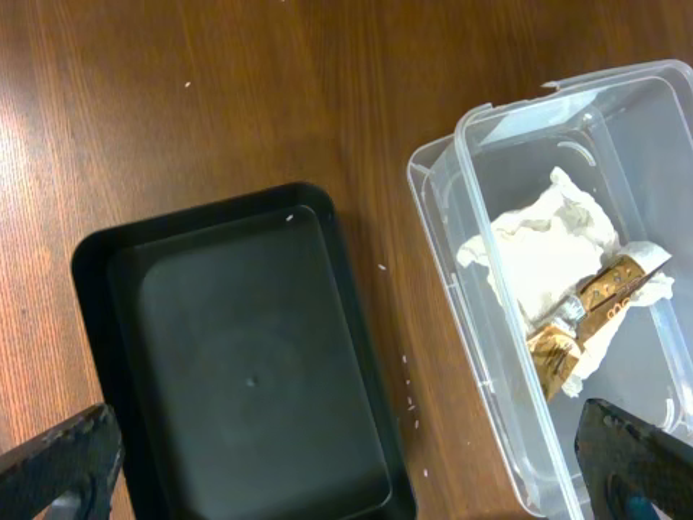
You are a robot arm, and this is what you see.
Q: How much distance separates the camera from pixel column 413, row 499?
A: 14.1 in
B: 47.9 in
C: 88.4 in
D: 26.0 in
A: A
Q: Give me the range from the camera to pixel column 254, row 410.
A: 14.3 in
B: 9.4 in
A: A
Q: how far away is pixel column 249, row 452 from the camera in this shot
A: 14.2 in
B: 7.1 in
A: A
